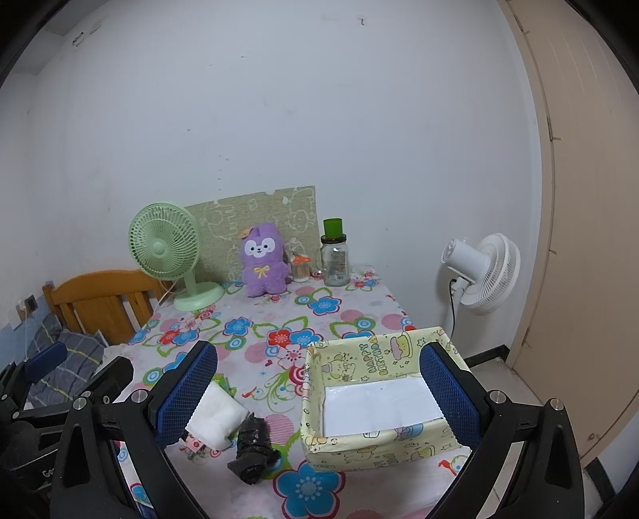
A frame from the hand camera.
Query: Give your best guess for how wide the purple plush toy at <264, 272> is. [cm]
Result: Around 12.2 centimetres, I'd say.
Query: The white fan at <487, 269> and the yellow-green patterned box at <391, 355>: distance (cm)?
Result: They're about 56.4 centimetres apart.
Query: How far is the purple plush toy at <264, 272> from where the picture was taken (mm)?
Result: I'd estimate 678 millimetres.
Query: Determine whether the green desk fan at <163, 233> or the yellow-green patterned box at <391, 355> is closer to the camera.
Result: The yellow-green patterned box is closer.
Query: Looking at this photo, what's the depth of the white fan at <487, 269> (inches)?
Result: It's roughly 25.8 inches from the lens.
